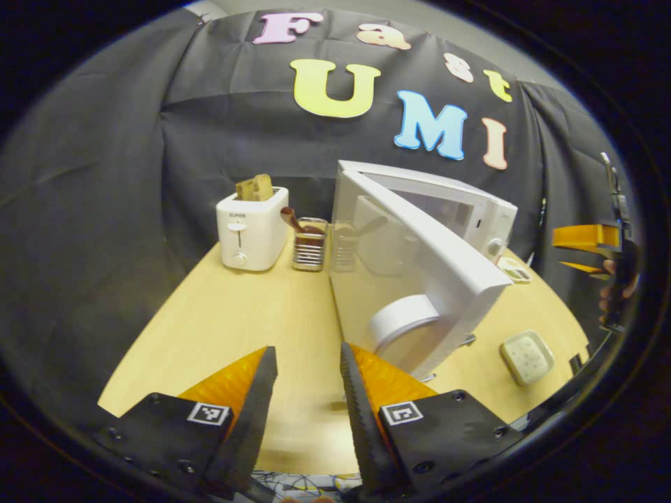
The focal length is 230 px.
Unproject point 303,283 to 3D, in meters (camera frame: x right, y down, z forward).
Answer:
(-0.068, 0.078, 0.475)

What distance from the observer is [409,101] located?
696 millimetres

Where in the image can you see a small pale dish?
(526, 356)

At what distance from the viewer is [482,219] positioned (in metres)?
0.43

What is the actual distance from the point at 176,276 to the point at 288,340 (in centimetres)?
72.1

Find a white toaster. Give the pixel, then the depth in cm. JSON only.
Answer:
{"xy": [251, 227], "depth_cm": 42.9}

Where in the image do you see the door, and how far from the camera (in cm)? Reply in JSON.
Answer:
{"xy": [419, 279], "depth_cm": 15.0}

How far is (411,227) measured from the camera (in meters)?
0.17

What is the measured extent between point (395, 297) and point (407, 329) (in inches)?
2.55

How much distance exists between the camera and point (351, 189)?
0.34 meters

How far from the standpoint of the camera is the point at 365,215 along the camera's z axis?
27.8cm

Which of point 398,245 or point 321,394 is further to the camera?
point 321,394

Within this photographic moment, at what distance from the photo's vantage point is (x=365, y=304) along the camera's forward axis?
10.12 inches

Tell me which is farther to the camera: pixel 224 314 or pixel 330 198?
pixel 330 198

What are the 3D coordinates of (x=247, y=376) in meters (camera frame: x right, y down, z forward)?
(-0.044, 0.075, 0.092)

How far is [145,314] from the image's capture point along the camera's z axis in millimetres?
537

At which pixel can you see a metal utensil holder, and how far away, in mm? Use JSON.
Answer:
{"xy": [309, 244], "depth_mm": 502}

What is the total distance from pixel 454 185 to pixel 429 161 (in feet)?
1.74

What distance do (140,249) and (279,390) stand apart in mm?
674

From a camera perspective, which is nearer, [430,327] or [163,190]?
[430,327]

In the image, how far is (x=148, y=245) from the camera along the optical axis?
567 mm
